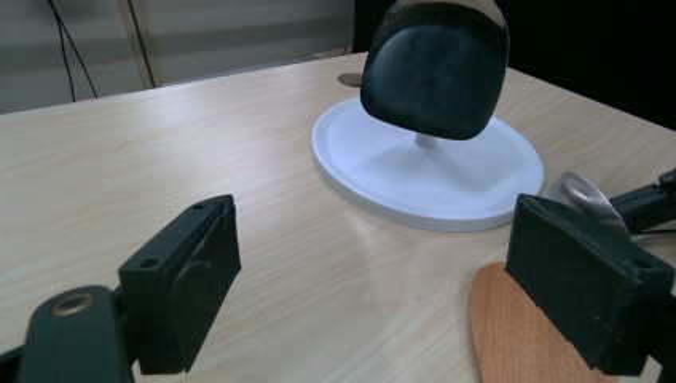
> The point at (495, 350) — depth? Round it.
It's roughly 17 centimeters from the lens.
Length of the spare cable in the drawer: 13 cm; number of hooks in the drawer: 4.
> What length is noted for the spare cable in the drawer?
13 cm
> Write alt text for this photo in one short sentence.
A gripper reaches over a table with a round white base and several utensils.
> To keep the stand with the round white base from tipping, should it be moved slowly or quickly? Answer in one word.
Slowly
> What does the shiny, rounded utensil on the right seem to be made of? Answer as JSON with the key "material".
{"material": "metal"}
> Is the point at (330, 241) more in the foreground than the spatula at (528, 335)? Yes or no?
no
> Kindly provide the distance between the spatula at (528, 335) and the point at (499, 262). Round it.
Estimated: 5 centimeters.
